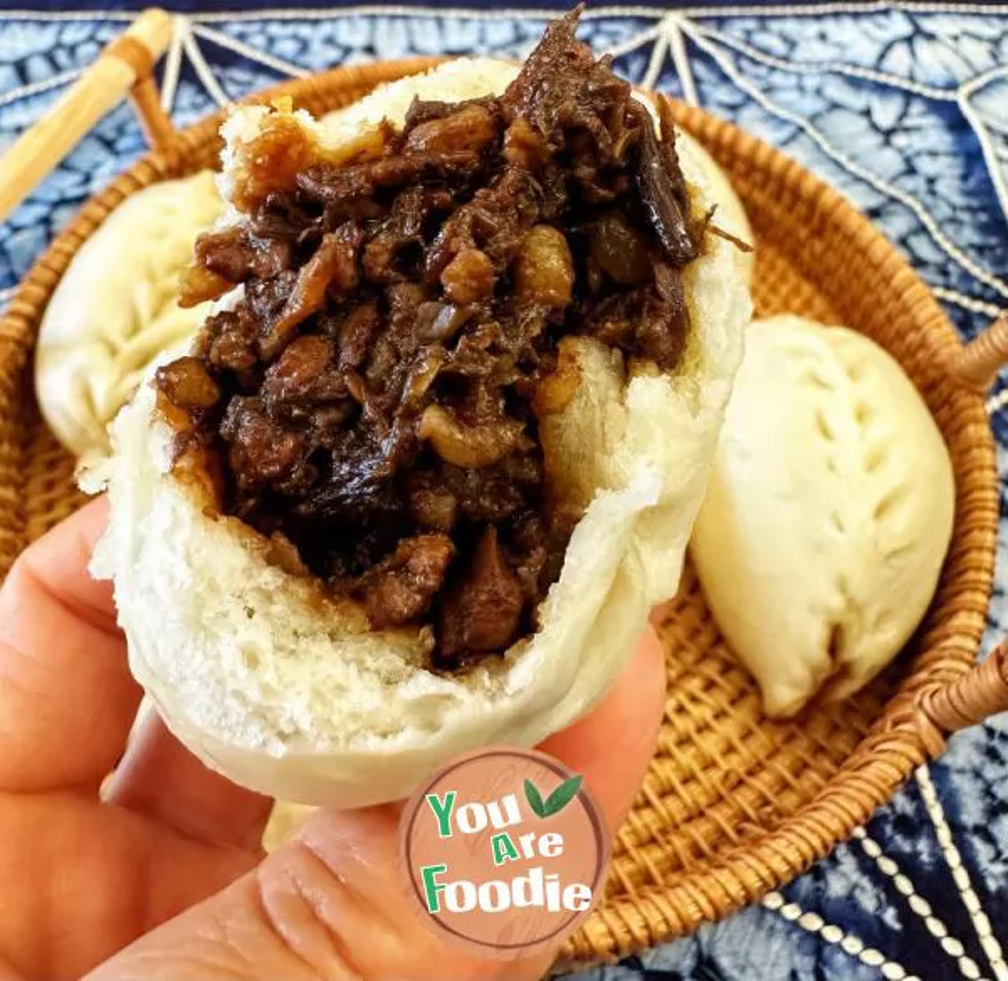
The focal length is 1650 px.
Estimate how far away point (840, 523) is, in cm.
30.4
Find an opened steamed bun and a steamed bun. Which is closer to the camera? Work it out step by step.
Opened steamed bun: pixel (382, 686), depth ≈ 21.2 cm
Steamed bun: pixel (822, 511), depth ≈ 30.4 cm
Comparison: 21.2 < 30.4
Closer to the camera: opened steamed bun
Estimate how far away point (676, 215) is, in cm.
21.6
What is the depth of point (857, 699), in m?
0.315
